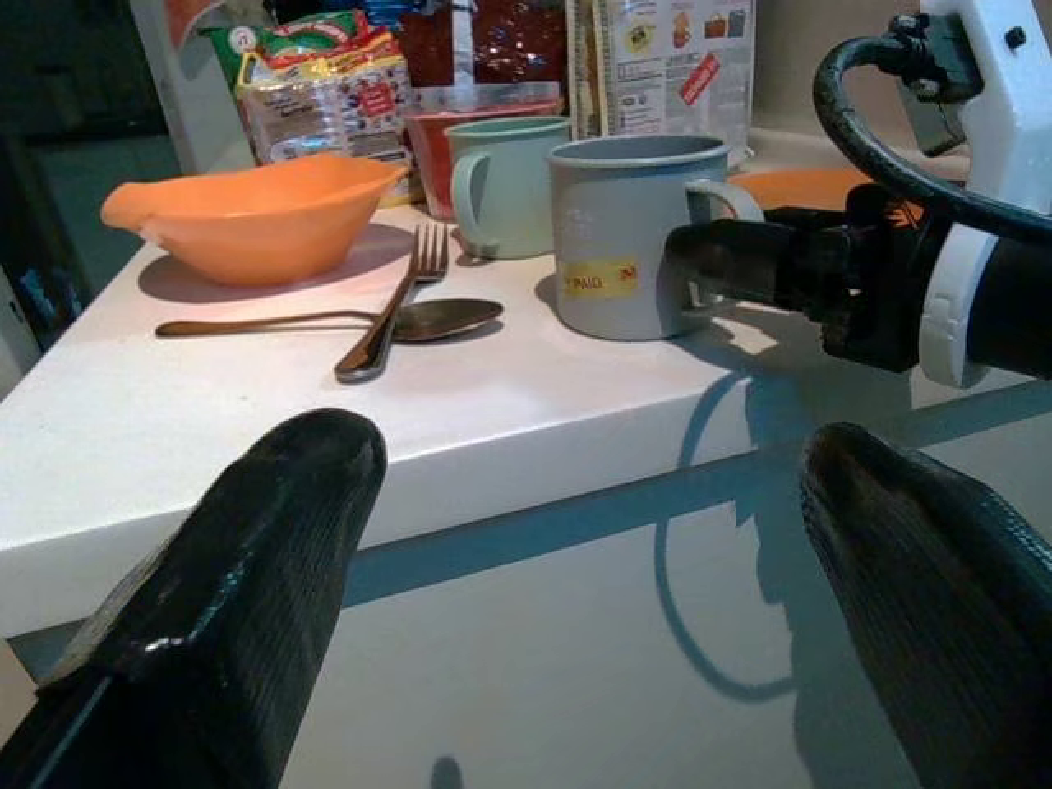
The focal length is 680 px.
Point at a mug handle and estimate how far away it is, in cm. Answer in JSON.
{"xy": [466, 168], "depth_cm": 40.3}
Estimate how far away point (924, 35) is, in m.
0.17
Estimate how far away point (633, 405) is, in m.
0.26
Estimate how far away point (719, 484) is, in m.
0.31
